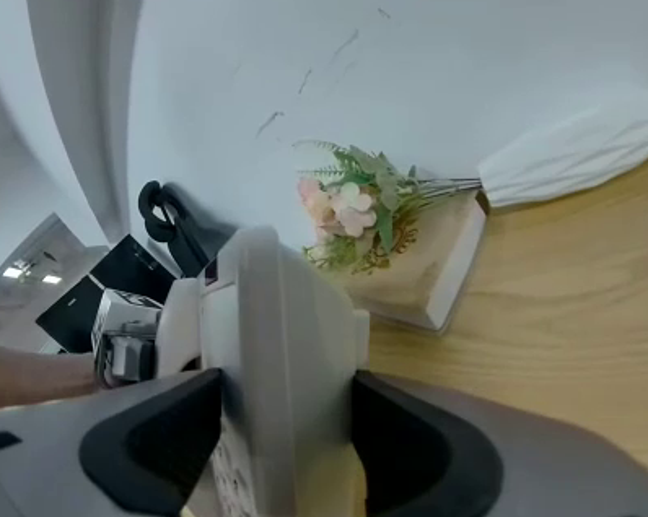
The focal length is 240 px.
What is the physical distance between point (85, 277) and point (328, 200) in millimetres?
1661

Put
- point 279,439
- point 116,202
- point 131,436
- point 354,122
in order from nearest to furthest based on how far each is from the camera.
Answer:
point 131,436
point 279,439
point 354,122
point 116,202

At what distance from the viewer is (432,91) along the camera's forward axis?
0.790 feet

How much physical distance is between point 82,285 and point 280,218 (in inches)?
55.68

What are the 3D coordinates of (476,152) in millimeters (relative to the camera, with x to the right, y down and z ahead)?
(187, -127, 266)

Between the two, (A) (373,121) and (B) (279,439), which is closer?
(B) (279,439)

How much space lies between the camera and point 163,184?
2.436 ft

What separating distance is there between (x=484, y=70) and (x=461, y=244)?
184mm

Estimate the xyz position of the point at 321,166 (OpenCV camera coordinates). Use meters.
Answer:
(-0.002, -0.153, 0.395)

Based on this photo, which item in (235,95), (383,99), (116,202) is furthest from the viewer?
(116,202)

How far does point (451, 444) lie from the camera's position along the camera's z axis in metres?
0.046

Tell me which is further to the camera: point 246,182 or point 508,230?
point 246,182

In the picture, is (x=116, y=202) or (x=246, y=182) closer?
(x=246, y=182)

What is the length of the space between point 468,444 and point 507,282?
0.642 feet

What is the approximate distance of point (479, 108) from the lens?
22.9 cm

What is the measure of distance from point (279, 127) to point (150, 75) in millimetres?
355

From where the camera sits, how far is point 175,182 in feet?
2.262

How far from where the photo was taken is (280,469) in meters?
0.066

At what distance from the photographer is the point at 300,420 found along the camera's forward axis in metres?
0.072

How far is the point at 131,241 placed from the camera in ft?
4.435

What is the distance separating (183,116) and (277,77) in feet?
0.944

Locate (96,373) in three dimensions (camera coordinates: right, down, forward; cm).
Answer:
(-22.6, 11.9, 17.4)

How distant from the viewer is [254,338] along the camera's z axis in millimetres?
72
